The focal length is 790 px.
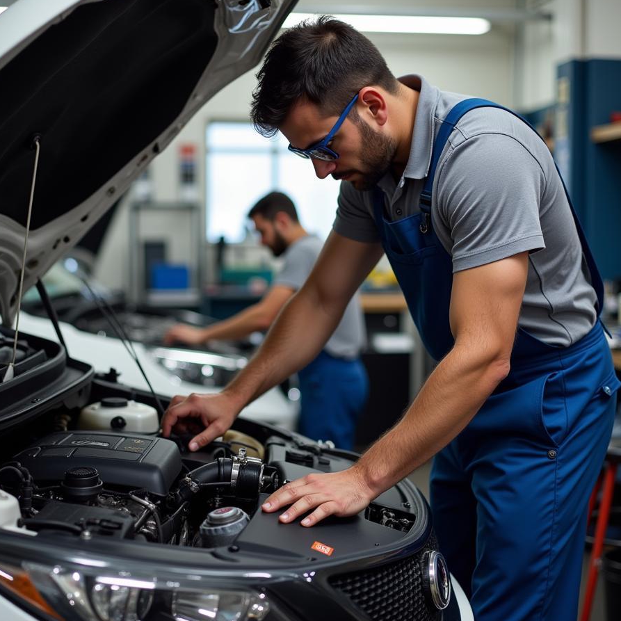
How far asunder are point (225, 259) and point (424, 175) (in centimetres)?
695

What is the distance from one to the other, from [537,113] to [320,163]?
694cm

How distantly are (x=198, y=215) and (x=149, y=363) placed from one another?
4893mm

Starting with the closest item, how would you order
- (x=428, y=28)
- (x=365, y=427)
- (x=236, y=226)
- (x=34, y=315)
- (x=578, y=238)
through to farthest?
(x=578, y=238) < (x=34, y=315) < (x=365, y=427) < (x=428, y=28) < (x=236, y=226)

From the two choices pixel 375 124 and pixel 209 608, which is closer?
pixel 209 608

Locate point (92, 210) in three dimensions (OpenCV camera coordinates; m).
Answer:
(-0.50, -0.23, 1.83)

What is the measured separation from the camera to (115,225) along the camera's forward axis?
8078 mm

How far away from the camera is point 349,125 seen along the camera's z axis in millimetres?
1420

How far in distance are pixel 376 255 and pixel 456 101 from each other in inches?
17.1

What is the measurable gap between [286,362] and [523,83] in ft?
23.9

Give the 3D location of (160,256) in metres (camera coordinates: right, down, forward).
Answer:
(-1.44, -0.52, 7.59)

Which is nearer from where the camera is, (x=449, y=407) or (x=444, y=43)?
(x=449, y=407)

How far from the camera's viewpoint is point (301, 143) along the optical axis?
4.74 feet

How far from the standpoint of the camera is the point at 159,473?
1.30m

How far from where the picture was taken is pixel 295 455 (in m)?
1.55

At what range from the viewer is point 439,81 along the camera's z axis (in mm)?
8300

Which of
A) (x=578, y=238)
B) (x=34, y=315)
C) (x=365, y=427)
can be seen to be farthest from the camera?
(x=365, y=427)

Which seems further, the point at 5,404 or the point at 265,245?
the point at 265,245

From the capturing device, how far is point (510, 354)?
1357 mm

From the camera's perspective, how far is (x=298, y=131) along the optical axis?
56.4 inches

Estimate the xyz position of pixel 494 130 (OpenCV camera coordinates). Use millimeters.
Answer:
(324, -318, 1385)

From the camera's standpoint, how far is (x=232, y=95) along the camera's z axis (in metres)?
8.22

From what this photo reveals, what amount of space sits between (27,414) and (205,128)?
284 inches
